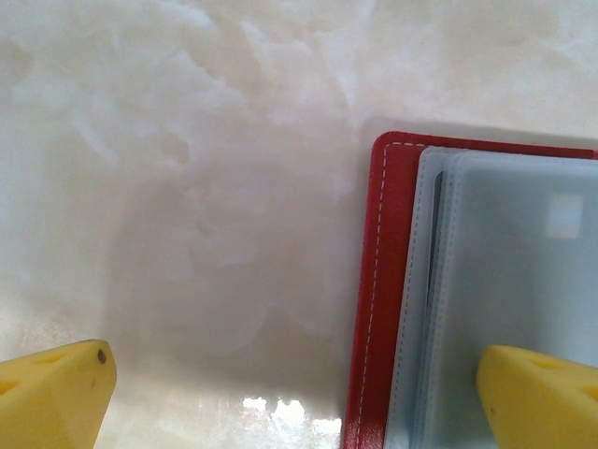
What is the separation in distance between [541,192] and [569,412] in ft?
0.163

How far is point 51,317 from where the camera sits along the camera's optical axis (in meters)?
0.110

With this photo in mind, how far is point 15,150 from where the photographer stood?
4.29 inches

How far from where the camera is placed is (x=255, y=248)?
0.106m

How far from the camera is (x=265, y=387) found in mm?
107

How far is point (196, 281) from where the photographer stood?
0.107 metres

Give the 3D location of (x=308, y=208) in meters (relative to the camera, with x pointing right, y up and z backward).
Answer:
(0.005, 0.006, -0.105)

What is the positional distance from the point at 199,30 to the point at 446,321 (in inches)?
4.13

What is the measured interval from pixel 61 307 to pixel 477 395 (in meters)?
0.121

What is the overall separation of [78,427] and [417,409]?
0.084m

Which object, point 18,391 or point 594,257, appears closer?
point 18,391

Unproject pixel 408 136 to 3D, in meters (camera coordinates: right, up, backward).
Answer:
(0.031, 0.025, -0.099)

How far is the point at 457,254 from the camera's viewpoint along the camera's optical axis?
9.1cm

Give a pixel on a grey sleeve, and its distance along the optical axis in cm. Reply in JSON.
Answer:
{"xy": [505, 261], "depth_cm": 9.1}

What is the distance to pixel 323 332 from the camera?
0.347 ft

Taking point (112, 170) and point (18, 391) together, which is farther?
point (112, 170)

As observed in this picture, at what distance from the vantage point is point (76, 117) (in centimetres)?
10.8
